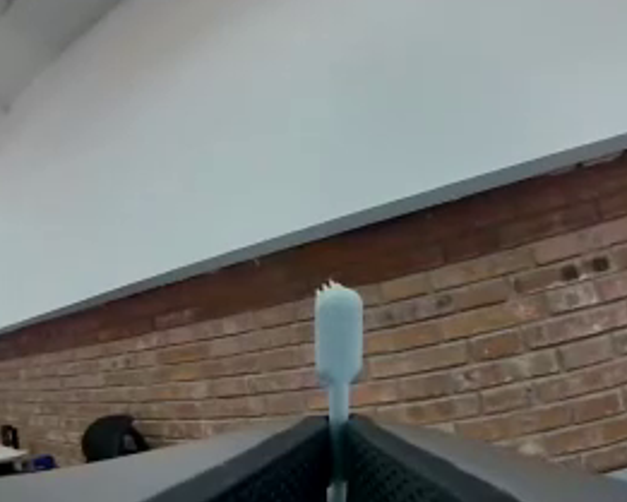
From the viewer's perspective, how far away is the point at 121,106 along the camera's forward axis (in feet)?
4.603

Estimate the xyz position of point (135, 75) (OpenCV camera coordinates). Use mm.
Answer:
(-783, -756, 1411)

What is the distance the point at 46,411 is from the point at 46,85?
198.9cm

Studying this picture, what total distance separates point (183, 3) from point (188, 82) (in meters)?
0.550

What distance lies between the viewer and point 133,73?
142.9 cm

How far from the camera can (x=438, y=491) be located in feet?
0.231

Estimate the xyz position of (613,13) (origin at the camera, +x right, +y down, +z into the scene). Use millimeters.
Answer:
(712, -566, 606)

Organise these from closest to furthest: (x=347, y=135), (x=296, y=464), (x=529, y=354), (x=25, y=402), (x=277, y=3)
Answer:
(x=296, y=464) < (x=529, y=354) < (x=347, y=135) < (x=277, y=3) < (x=25, y=402)

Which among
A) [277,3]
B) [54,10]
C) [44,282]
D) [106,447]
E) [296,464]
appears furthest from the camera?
[54,10]

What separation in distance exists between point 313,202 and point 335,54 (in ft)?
1.461

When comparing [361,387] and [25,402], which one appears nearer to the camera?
[361,387]

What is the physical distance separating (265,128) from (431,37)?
0.507m

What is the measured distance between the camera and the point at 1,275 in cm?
171.2

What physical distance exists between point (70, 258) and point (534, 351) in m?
1.603

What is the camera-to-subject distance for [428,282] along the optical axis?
839 millimetres

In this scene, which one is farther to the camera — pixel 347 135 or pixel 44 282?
pixel 44 282

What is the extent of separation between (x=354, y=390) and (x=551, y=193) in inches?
26.48

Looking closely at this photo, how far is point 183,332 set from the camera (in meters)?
1.161

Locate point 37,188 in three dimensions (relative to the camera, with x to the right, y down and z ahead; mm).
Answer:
(-1460, -315, 1661)

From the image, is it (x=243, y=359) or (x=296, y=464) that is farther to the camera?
(x=243, y=359)

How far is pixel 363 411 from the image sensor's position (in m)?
0.845

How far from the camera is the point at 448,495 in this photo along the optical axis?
67mm

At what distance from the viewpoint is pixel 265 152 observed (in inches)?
37.99
